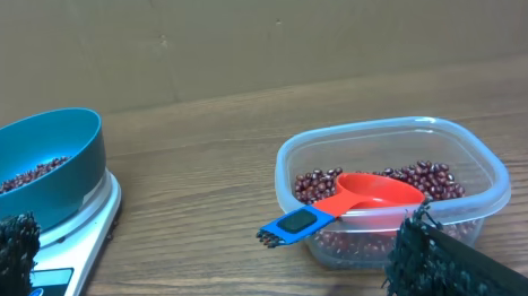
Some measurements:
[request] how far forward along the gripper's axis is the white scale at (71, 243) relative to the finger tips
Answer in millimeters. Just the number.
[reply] 187
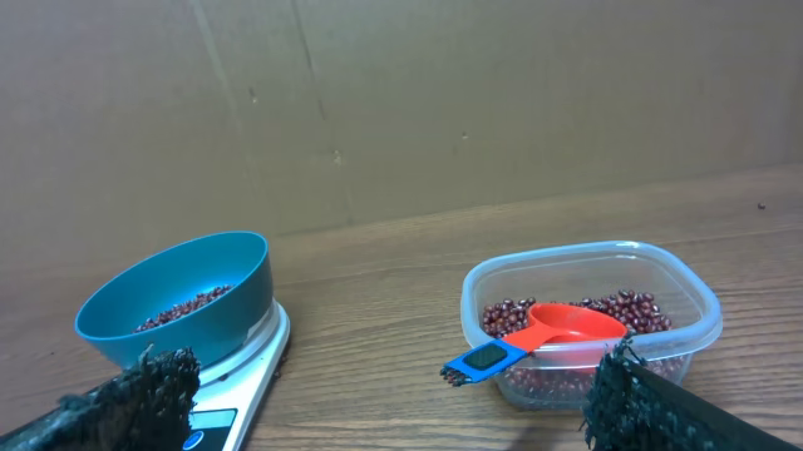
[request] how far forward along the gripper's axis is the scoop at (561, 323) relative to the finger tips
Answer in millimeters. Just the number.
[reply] 157
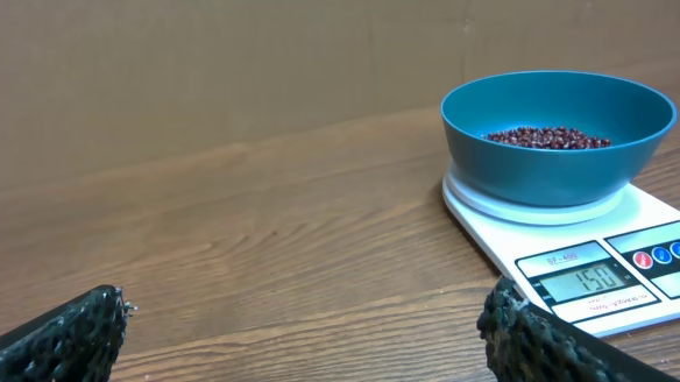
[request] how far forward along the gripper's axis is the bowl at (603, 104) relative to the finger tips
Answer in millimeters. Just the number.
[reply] 269
